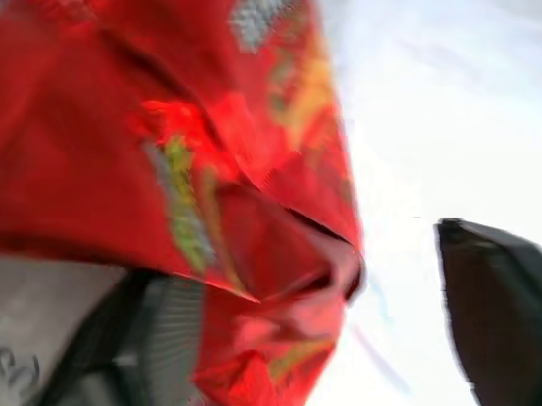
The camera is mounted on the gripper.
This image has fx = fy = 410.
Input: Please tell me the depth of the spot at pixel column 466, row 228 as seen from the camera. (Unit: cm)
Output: Roughly 9.1 centimeters.
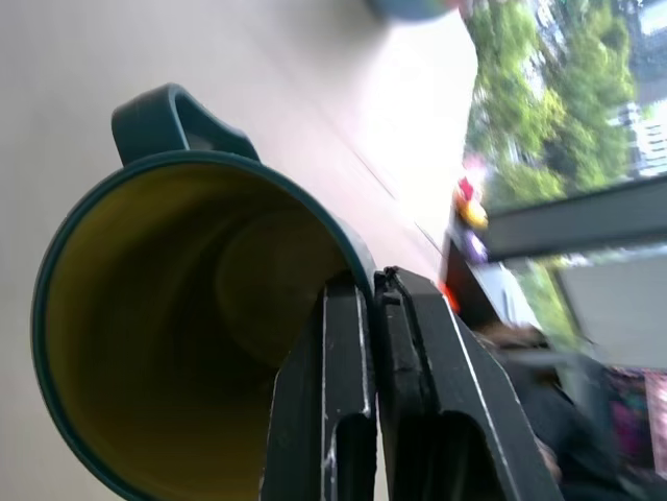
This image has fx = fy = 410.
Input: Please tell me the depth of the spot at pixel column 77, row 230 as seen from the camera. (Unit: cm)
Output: Roughly 9.1 centimeters.
